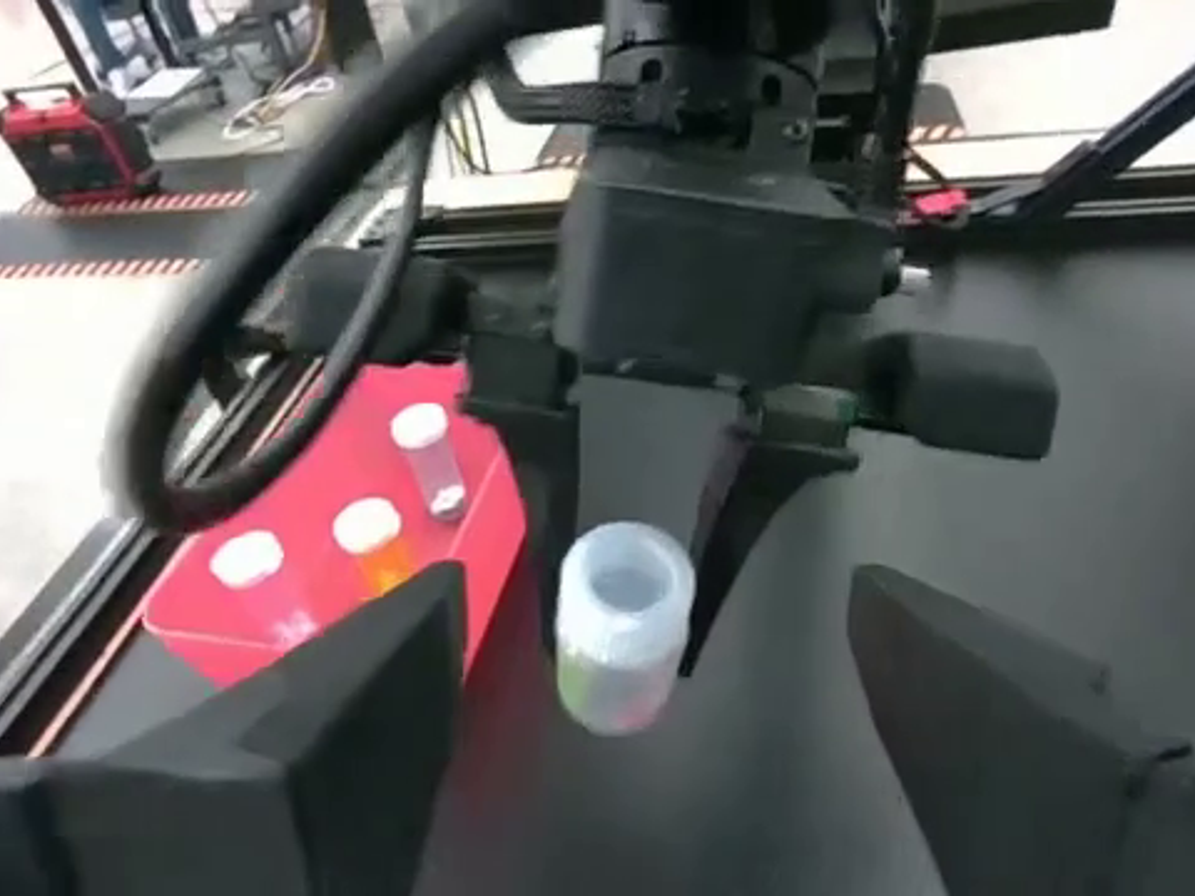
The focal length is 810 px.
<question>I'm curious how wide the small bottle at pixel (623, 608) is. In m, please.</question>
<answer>0.032 m</answer>
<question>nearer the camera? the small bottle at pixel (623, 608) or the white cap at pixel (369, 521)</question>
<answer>the small bottle</answer>
